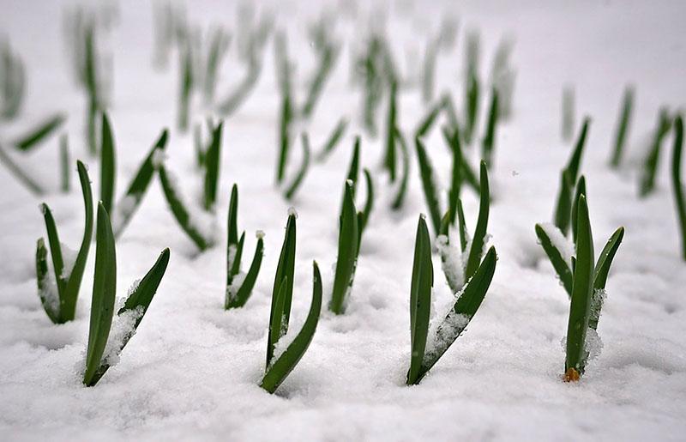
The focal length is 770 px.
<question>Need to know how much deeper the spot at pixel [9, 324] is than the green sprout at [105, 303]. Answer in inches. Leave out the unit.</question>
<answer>2.8</answer>
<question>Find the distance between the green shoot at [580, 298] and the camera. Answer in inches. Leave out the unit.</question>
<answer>15.4</answer>
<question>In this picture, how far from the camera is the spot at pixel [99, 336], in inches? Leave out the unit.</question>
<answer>15.2</answer>
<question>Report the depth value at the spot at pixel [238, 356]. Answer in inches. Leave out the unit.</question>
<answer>16.7</answer>
